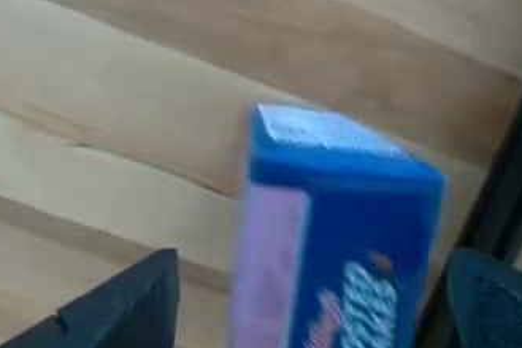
[INFO] distance from fingertips to the blue box near (343, 197) (cm): 1.9
